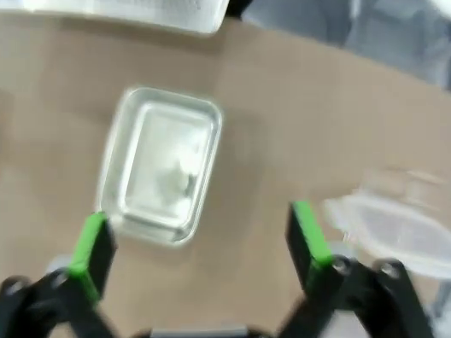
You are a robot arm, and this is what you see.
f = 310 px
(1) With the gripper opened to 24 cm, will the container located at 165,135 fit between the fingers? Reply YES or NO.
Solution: YES
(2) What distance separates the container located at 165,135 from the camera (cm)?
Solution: 43.1 cm
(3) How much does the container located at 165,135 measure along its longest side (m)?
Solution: 0.209 m
